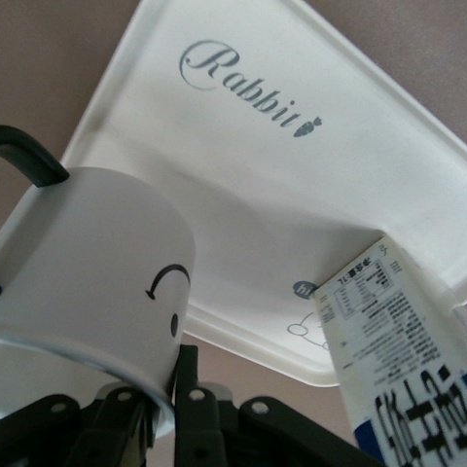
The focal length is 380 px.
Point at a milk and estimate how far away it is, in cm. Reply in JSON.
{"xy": [404, 369], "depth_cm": 19.1}
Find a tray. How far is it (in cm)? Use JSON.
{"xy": [269, 176], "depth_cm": 23.8}
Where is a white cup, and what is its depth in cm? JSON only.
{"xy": [73, 282], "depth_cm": 12.4}
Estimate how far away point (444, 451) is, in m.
0.15
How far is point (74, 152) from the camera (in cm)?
22.3
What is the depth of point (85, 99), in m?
0.21
